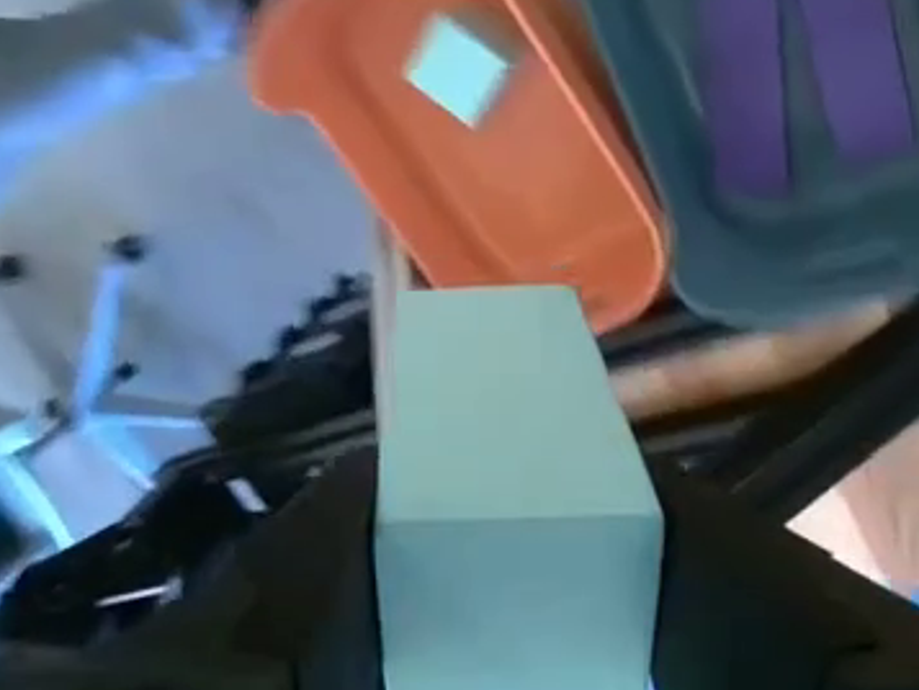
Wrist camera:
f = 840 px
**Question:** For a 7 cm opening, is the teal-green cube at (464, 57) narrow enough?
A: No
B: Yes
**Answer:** B

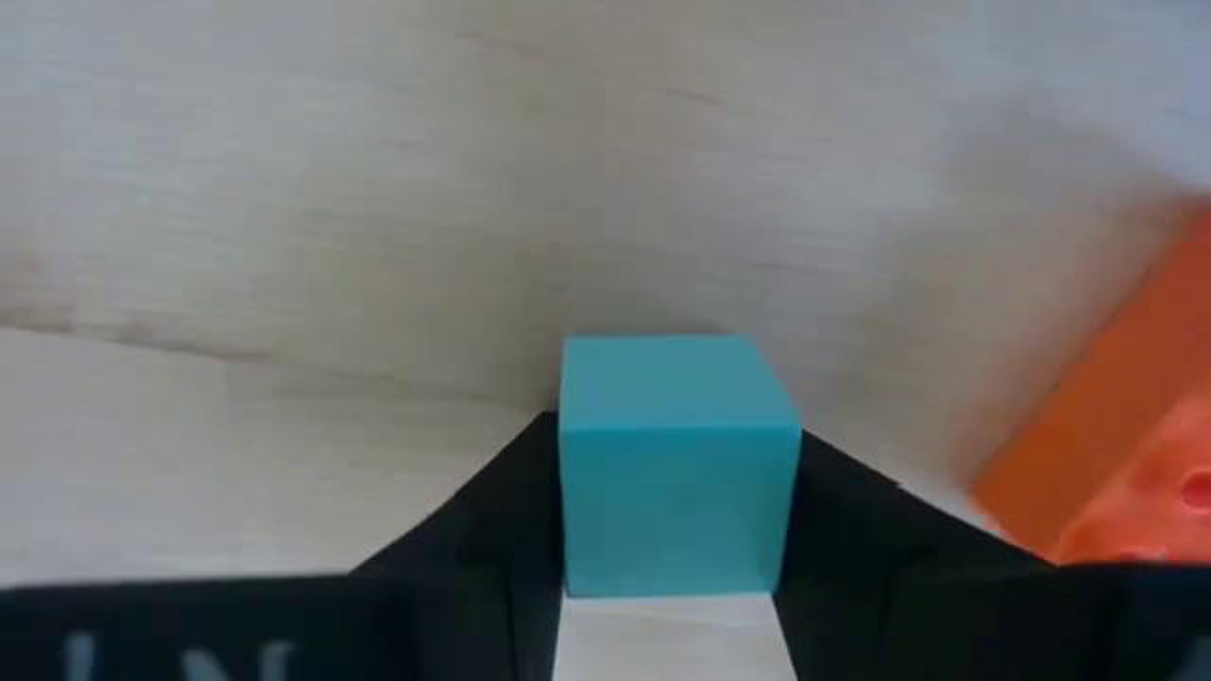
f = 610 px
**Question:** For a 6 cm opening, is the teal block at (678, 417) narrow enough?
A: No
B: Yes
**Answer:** B

